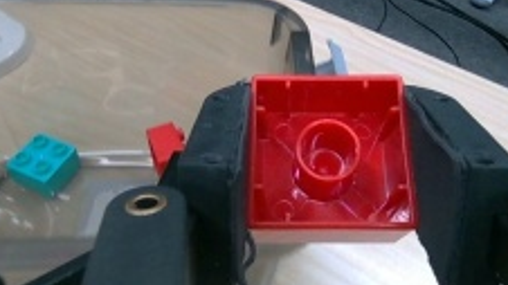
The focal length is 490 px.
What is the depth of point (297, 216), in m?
0.095
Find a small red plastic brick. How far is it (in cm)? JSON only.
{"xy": [329, 189], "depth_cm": 9.4}
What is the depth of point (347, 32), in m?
0.489
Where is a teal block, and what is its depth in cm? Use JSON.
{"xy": [46, 162], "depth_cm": 32.1}
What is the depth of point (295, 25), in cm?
27.8
